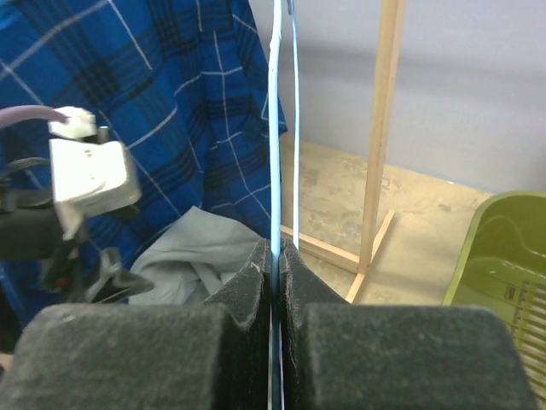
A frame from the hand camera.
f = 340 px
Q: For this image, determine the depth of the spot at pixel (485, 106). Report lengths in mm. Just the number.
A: 543
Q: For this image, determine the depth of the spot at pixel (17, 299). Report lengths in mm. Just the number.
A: 394
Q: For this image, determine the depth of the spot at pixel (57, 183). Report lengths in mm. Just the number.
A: 215
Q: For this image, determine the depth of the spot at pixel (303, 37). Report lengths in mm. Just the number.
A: 631
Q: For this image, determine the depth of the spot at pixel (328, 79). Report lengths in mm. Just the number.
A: 666
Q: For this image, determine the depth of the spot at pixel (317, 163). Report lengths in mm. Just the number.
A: 761
